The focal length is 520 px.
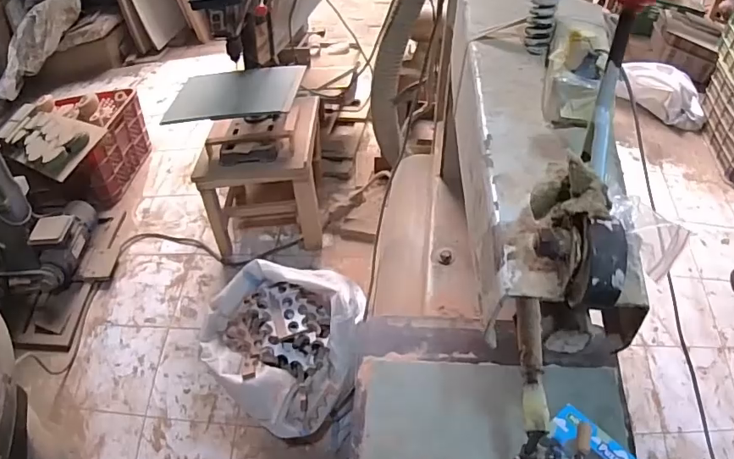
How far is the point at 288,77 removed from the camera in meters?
1.434

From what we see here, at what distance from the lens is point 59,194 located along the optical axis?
5.716 ft

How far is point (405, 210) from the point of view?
1.112 meters

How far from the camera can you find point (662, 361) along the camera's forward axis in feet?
4.420

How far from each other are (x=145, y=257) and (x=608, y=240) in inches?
72.63

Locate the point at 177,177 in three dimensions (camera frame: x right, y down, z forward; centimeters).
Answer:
(-79.1, -23.8, 205.9)

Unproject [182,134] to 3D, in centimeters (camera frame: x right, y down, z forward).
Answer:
(-86.3, -45.4, 228.0)

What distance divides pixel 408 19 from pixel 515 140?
0.984 metres

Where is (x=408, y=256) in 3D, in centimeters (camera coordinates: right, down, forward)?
(7.9, 5.1, 99.4)

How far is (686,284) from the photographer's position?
1.521m

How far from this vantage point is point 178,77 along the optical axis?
2.712m

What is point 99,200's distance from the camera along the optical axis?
196.9 centimetres

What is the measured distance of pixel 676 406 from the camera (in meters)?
1.250

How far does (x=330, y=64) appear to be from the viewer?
191.5cm
